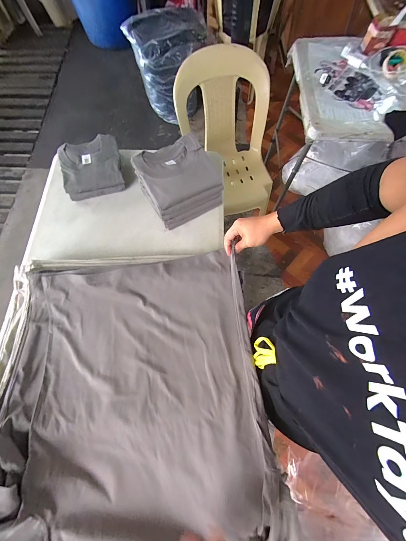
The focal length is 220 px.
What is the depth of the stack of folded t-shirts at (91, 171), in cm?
72.5
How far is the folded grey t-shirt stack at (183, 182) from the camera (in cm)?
66.5
